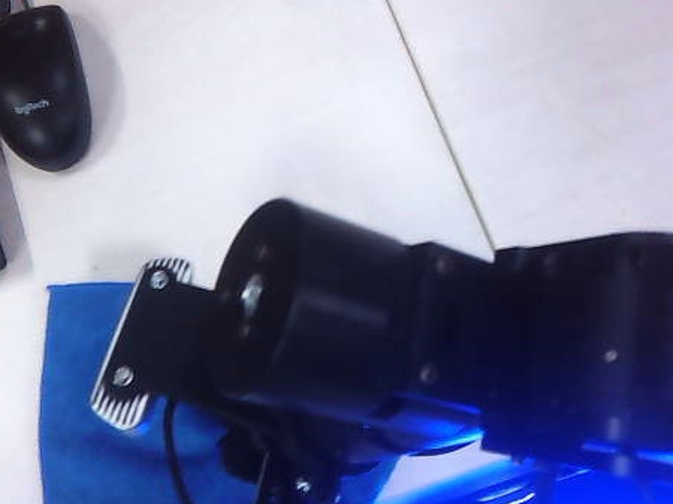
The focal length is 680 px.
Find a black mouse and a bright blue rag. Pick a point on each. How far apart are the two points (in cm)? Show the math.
Black mouse: at (32, 74), depth ~ 41.0 cm
Bright blue rag: at (105, 477), depth ~ 38.6 cm
Gap in the image plane ~ 24.1 cm
Depth gap = 41.0 - 38.6 = 2.4 cm
Total distance = sqrt(gap in the image plane**2 + depth gap**2) = sqrt(24.1**2 + 2.4**2) = 24.2 cm
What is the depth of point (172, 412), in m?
0.38
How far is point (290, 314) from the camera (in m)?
0.18
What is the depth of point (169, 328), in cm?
28.5
